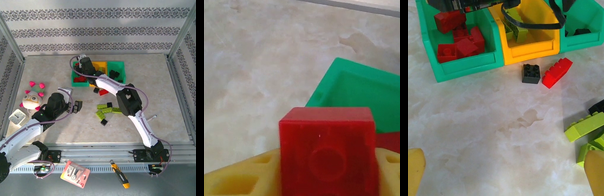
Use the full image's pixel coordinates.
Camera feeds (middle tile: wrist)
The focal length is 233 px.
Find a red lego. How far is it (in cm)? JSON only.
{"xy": [327, 135], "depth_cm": 7.5}
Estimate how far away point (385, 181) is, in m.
0.070
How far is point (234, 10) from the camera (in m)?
0.378
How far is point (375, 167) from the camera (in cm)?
7.8
